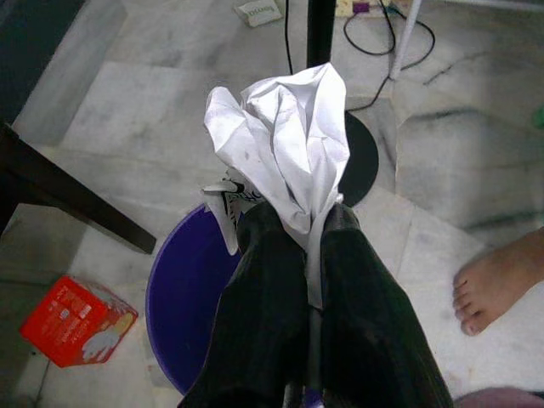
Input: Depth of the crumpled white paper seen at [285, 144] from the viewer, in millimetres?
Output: 85 mm, roughly.
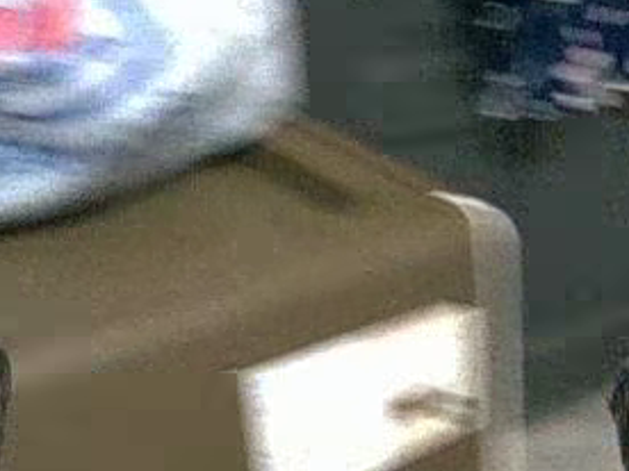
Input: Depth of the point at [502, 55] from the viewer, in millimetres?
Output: 946 mm, roughly.
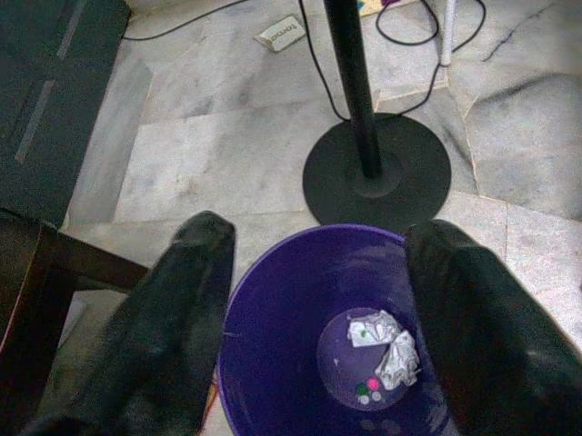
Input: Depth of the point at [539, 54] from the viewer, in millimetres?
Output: 749 mm, roughly.
